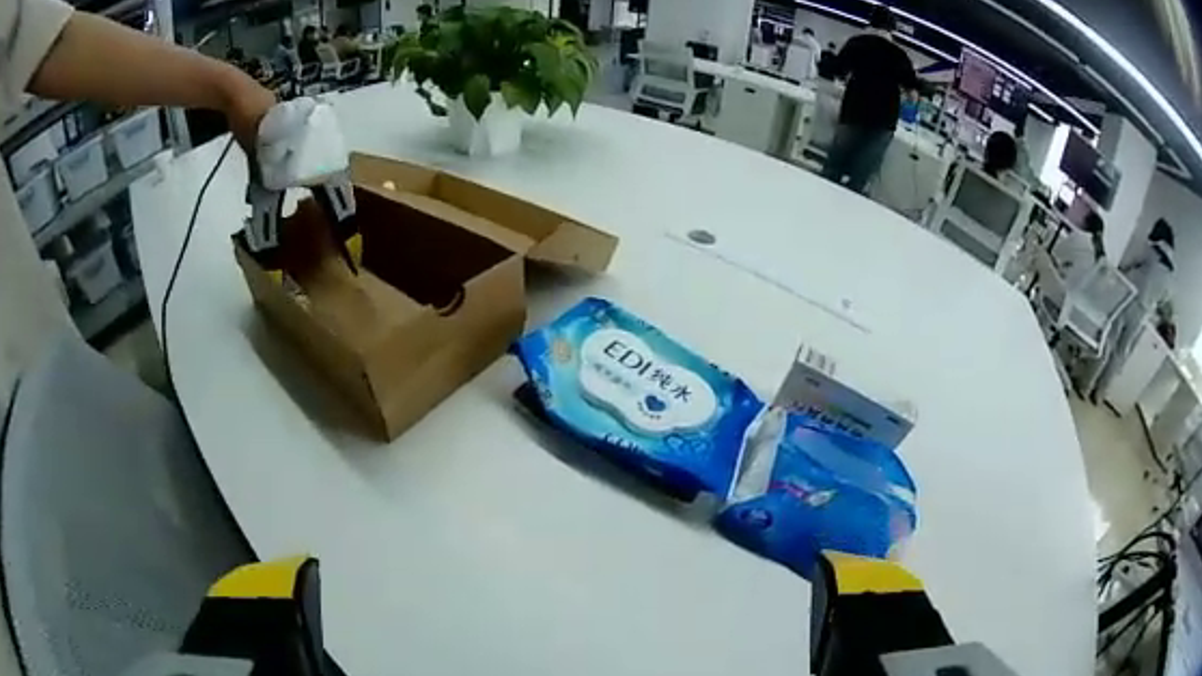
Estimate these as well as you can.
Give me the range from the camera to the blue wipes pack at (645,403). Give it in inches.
12.3in.
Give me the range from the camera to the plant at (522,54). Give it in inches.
24.6in.
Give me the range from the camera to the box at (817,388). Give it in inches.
12.4in.
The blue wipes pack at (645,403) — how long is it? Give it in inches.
6.8in.
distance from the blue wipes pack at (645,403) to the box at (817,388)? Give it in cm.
Around 14.1cm.
